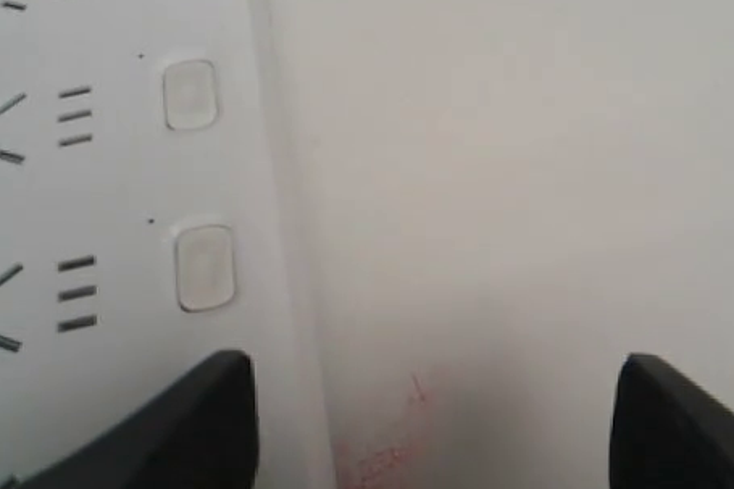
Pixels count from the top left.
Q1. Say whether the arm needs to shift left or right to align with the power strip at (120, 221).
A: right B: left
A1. B

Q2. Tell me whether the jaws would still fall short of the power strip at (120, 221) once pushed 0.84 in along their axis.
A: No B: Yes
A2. B

